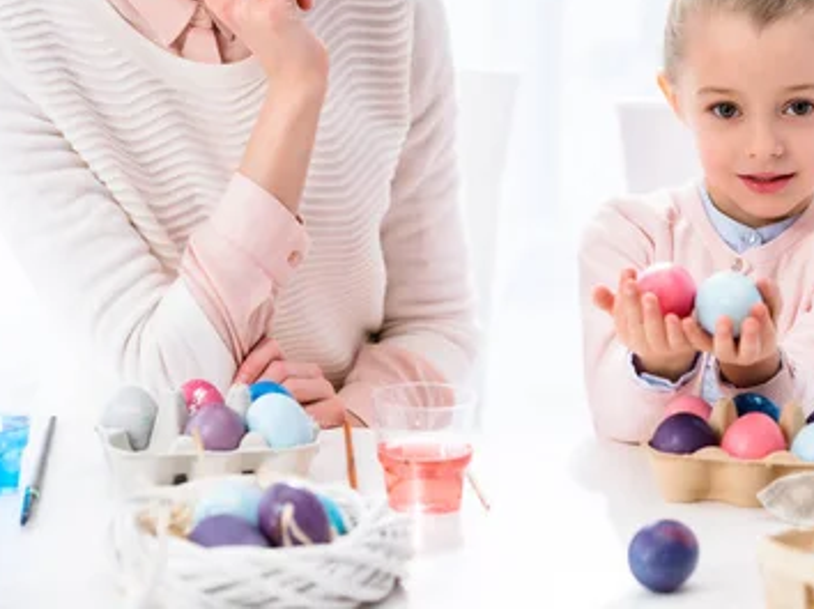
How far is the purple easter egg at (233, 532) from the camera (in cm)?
122.3
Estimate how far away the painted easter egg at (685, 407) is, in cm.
161.3
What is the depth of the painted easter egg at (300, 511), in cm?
123.1
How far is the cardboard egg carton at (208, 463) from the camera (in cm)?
147.5
